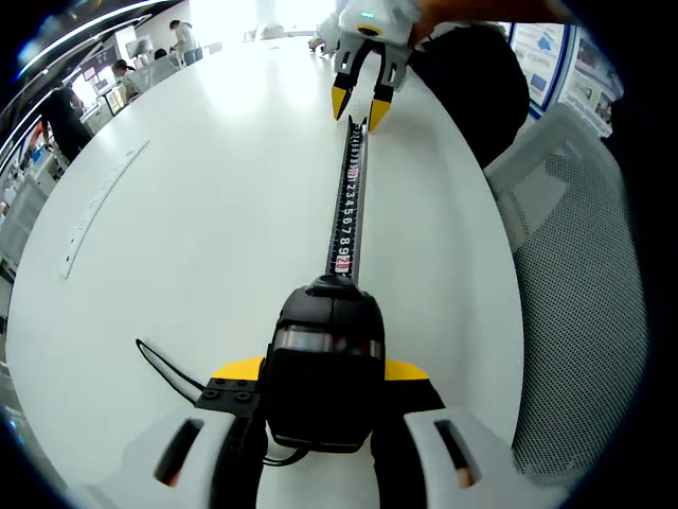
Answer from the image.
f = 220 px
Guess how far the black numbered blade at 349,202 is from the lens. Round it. Roughly 19 cm
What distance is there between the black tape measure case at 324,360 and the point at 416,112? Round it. Roughly 42 cm
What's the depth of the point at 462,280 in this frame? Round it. Roughly 17 cm
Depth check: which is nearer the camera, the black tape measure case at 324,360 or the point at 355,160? The black tape measure case at 324,360
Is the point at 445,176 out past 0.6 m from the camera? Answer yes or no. No
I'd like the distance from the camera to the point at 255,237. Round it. Roughly 18 cm
